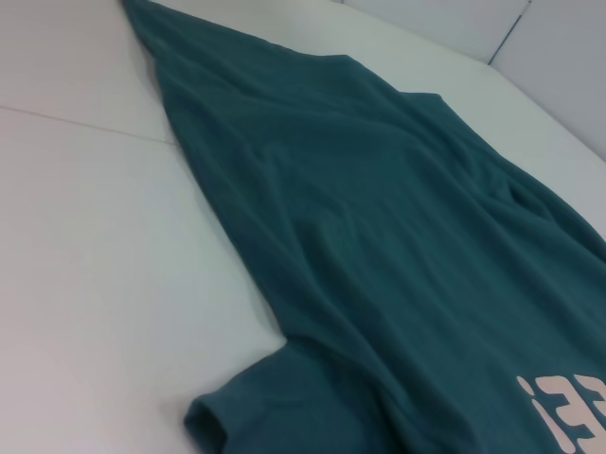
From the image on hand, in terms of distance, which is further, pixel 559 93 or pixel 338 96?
pixel 559 93

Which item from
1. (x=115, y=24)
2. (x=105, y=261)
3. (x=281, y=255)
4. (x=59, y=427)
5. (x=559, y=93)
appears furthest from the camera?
(x=559, y=93)

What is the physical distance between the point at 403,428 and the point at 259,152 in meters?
0.22

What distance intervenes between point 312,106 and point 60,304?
0.34 meters

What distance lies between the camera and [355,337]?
0.28 m

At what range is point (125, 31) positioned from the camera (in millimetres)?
486

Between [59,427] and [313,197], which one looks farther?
[313,197]

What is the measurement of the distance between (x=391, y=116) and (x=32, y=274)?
0.43 meters

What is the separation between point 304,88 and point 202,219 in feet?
0.90

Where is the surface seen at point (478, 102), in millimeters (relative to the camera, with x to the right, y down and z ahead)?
(274, -194, 877)

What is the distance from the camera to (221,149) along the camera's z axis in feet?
1.27

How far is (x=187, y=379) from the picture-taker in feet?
0.77

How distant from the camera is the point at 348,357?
0.899ft

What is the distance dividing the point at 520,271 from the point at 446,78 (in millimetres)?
539

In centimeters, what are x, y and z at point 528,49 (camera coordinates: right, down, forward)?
(44.2, -34.6, 110.9)

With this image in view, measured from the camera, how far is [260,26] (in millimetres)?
675

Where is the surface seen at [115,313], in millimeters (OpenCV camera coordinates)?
(-77, 35, 246)

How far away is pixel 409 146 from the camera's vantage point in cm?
55.7

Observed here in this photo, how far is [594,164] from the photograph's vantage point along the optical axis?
2.972 ft

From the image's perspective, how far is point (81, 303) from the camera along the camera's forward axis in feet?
0.80

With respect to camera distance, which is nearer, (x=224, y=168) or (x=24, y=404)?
(x=24, y=404)

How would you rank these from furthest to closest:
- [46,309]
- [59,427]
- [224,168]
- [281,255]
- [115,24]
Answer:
[115,24]
[224,168]
[281,255]
[46,309]
[59,427]

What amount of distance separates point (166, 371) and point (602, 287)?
0.41 m
